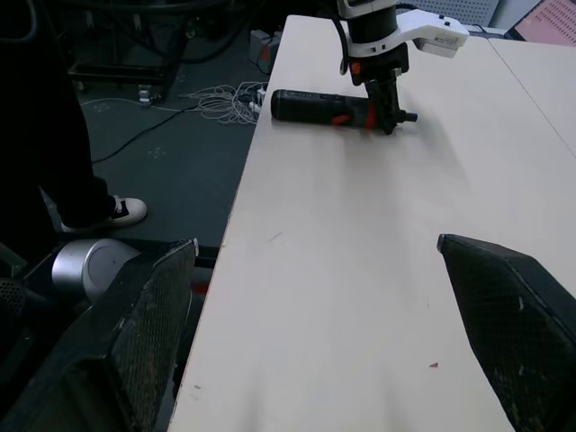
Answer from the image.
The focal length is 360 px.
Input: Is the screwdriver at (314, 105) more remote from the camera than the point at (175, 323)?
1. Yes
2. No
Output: 1. Yes
